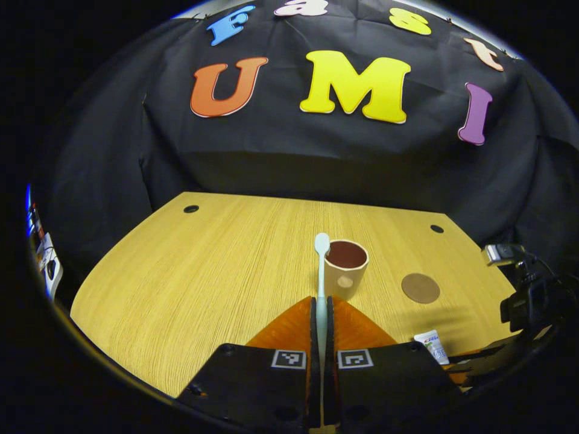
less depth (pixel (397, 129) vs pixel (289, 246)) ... pixel (289, 246)
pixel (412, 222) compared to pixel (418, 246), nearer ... pixel (418, 246)
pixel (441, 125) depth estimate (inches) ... 16.7
